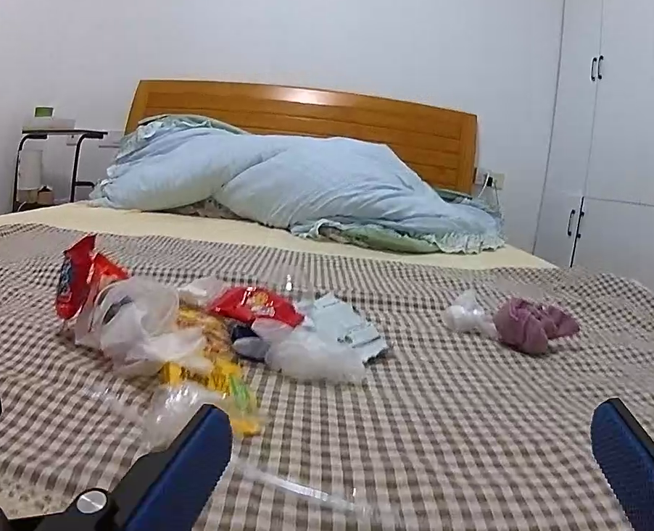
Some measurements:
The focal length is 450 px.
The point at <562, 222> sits 1.93 meters from the camera.
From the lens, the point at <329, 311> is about 0.55 meters away.
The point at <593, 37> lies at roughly 1.67 meters from the camera.
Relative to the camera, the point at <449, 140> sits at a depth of 2.08 meters.
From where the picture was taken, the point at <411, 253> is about 1.19 meters away.
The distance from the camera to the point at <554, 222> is 2.01 meters.
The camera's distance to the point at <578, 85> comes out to 1.83 meters.
